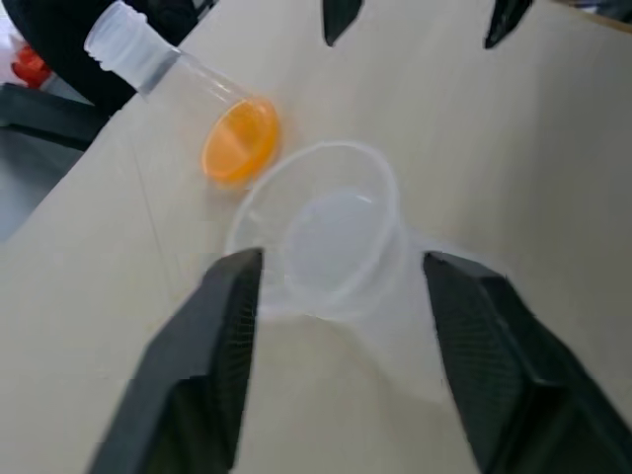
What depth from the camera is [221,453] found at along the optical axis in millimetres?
67

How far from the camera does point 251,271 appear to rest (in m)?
0.08

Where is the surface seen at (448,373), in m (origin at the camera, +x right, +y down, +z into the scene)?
(0.029, 0.030, 0.086)

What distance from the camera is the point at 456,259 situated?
0.303 ft

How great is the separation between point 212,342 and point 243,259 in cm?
2.7

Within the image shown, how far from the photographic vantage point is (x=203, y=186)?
0.41 m

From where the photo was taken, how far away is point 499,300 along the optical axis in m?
0.07

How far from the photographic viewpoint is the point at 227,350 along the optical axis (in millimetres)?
64

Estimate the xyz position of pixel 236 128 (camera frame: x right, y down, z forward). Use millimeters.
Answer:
(-80, -111, 394)

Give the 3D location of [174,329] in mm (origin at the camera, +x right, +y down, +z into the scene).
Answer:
(-24, 16, 66)

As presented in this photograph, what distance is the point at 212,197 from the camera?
1.277ft

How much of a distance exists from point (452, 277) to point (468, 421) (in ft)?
0.09

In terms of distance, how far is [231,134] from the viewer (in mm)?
394

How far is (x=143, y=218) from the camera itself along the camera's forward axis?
0.46 meters
